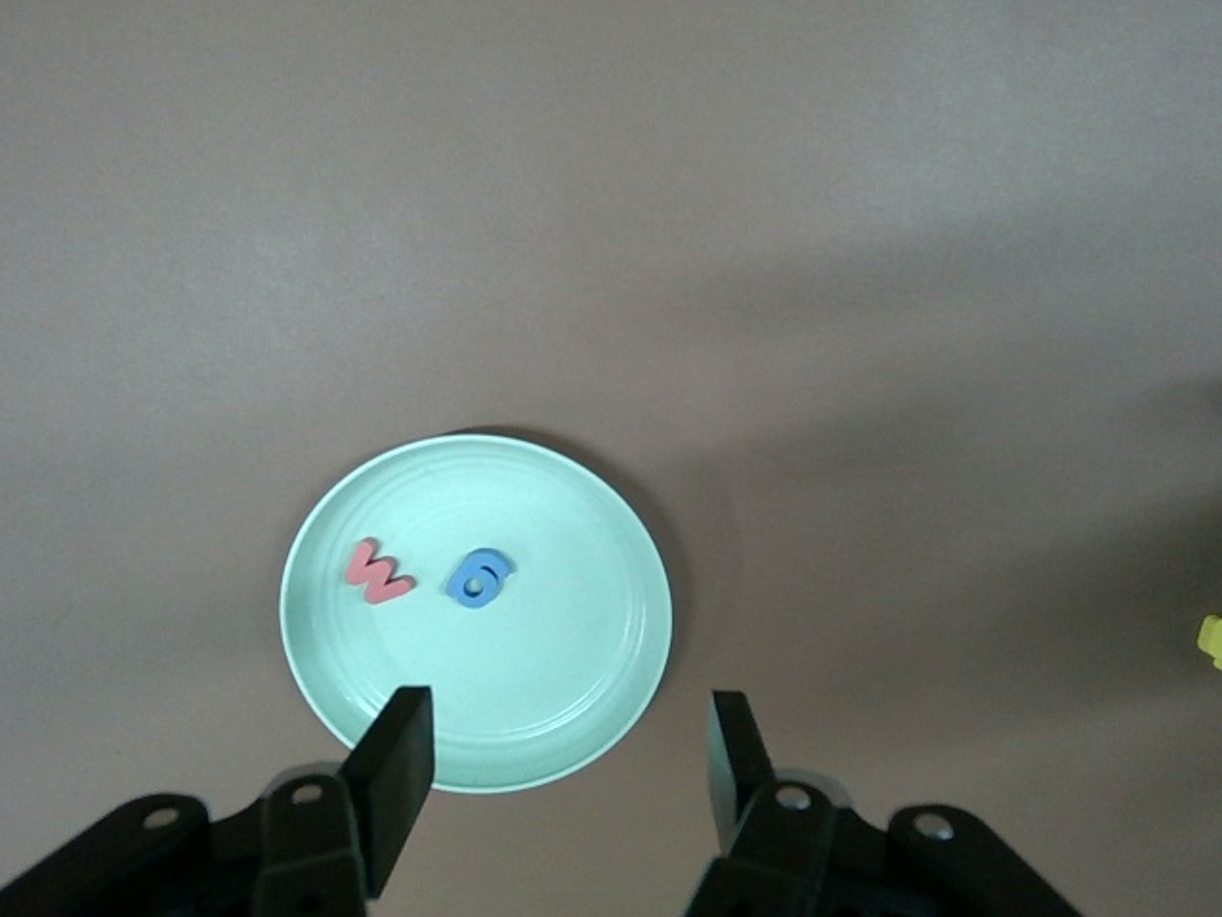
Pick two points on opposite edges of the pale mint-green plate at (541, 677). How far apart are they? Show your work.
Physical size: about 19.9 cm
Edge pixels: (300, 529), (654, 691)
Apparent size = sqrt((654 - 300)^2 + (691 - 529)^2) = 389 px
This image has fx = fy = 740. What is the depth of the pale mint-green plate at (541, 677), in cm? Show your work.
Depth = focal length * physical size / apparent size = 740 * 19.9 / 389 = 37.9 cm
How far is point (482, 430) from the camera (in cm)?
38.2
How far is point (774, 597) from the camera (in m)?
0.411
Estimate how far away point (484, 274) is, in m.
0.365
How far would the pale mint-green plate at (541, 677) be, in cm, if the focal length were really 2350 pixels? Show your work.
Depth = focal length * physical size / apparent size = 2350 * 19.9 / 389 = 120.2 cm
